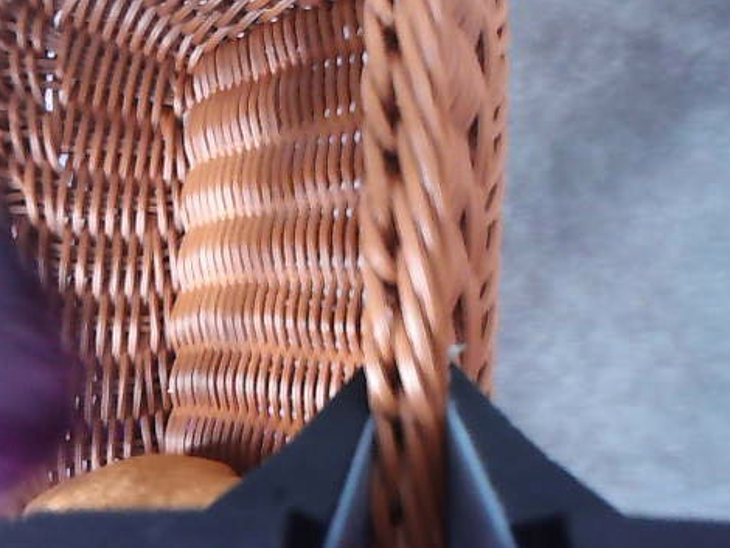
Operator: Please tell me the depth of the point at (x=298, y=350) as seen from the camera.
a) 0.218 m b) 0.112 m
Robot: a) 0.218 m
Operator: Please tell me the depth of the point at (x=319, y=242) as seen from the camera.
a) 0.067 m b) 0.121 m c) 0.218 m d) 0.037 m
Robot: c) 0.218 m
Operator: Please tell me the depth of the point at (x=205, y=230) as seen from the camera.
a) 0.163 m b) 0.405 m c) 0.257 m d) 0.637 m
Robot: c) 0.257 m
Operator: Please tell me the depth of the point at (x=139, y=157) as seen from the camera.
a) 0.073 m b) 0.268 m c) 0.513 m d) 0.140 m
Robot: b) 0.268 m
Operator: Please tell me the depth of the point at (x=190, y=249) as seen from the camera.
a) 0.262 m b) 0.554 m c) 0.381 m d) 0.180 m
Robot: a) 0.262 m
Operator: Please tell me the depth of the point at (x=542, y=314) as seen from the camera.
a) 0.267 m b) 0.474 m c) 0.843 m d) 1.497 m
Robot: a) 0.267 m
